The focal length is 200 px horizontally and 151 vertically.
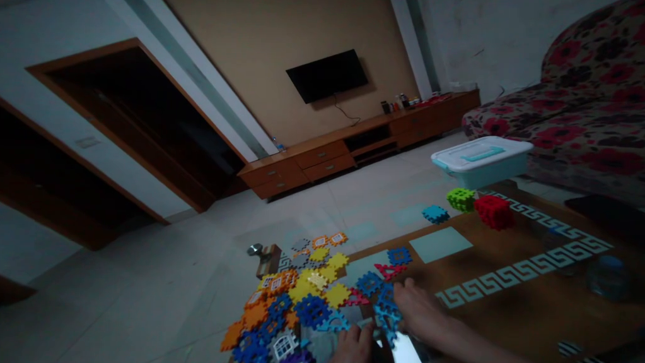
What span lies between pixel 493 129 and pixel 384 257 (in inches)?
41.49

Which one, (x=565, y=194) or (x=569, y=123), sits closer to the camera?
(x=569, y=123)

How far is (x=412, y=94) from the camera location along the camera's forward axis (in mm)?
2182

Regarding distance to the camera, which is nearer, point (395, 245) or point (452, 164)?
point (452, 164)

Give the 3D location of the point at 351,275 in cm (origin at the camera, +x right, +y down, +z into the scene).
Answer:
(7.3, 29.2, 51.9)

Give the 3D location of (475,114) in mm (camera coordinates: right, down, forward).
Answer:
(881, -510, 995)

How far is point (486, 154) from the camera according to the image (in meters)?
0.548

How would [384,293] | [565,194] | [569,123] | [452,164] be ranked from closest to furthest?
[384,293] → [452,164] → [569,123] → [565,194]

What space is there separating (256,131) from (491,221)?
2.140 meters

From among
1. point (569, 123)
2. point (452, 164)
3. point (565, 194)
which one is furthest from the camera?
point (565, 194)

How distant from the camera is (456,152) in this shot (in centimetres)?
63.2

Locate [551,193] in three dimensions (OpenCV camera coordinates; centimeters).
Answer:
(108.7, 8.0, 84.1)

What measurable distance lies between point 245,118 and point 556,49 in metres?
2.391

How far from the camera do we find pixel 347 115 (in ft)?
6.894

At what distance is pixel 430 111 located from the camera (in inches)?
69.82

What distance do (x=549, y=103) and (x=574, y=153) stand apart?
495 millimetres

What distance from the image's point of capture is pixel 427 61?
74.69 inches

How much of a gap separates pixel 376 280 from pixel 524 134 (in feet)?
3.628

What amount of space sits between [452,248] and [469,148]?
17.13 inches

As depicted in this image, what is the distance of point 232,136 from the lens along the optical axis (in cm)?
209.8

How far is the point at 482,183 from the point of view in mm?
589

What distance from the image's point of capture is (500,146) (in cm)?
56.6

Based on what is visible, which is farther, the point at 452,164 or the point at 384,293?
the point at 452,164
